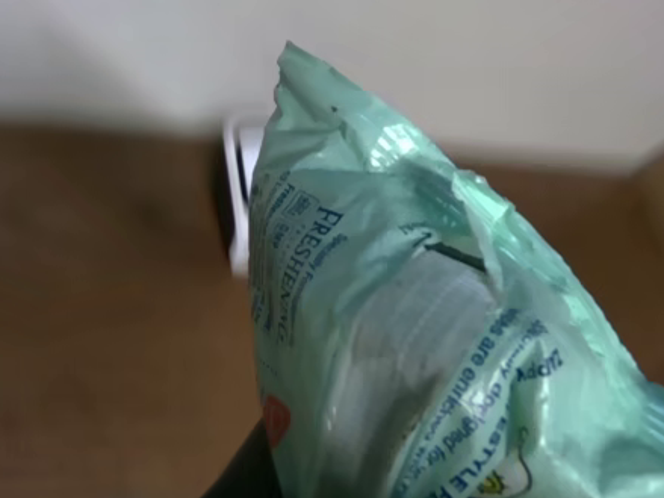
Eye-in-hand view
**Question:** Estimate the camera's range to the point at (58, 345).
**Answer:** It's roughly 392 millimeters from the lens.

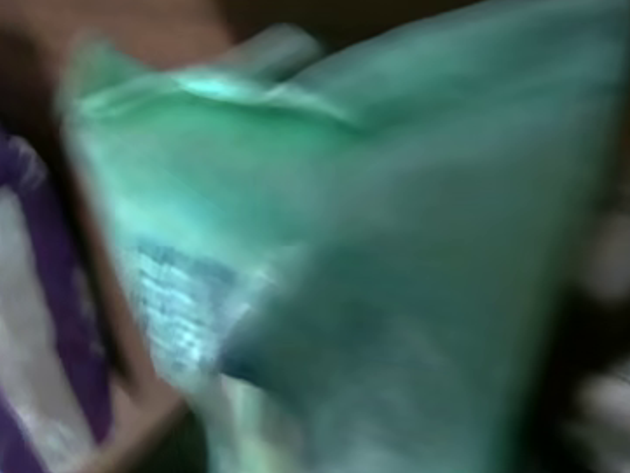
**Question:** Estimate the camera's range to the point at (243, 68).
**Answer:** It's roughly 101 millimeters from the lens.

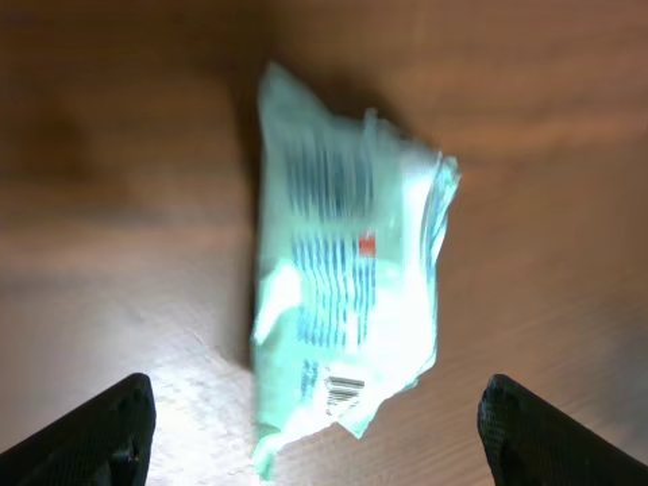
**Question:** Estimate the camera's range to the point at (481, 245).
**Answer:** It's roughly 199 millimeters from the lens.

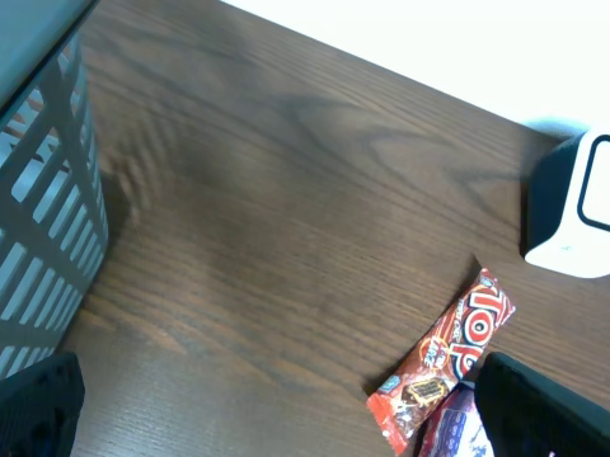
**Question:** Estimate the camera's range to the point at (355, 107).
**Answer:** It's roughly 435 millimeters from the lens.

